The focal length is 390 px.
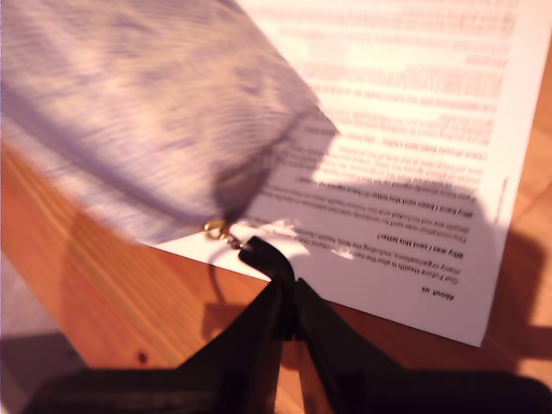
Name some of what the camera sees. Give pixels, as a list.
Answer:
- blurred bag [147, 112]

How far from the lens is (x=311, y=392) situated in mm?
98

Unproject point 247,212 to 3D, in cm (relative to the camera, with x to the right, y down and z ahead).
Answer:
(-2.1, 0.2, 23.0)

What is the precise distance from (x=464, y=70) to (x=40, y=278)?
11.67 inches

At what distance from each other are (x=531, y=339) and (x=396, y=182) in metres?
0.096

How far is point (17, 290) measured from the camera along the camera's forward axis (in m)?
0.278

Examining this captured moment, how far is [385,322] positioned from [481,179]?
8.6 centimetres

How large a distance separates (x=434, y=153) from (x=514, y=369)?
109 millimetres

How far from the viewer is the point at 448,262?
195 millimetres

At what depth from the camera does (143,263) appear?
249 millimetres

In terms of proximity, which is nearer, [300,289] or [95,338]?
[300,289]

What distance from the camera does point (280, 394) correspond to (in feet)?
0.698

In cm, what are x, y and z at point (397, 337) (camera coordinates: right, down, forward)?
(5.8, 6.5, 19.8)

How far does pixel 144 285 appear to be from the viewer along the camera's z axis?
246 mm

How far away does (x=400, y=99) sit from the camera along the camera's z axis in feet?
0.694

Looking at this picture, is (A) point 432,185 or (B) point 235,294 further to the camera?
(B) point 235,294

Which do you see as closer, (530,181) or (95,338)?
(530,181)

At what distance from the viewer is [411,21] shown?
0.707 feet
